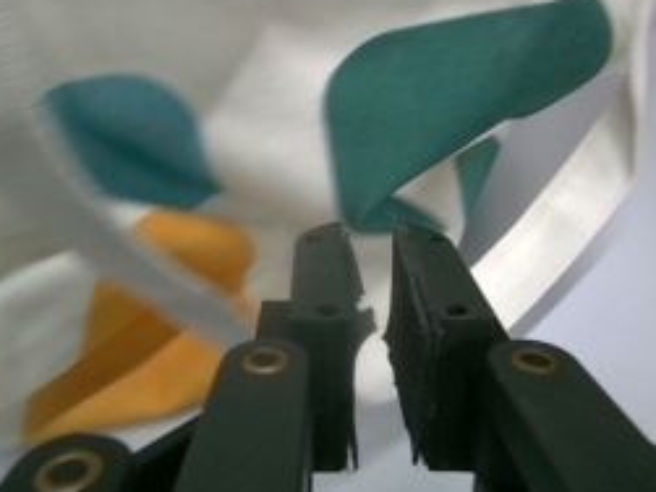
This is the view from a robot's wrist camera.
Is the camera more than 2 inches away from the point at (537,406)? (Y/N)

Y

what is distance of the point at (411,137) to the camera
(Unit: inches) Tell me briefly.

Depth: 5.8 inches.

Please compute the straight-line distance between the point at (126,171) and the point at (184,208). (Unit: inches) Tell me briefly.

Close to 0.7 inches.

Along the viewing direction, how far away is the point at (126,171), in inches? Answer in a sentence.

It's about 6.0 inches away.

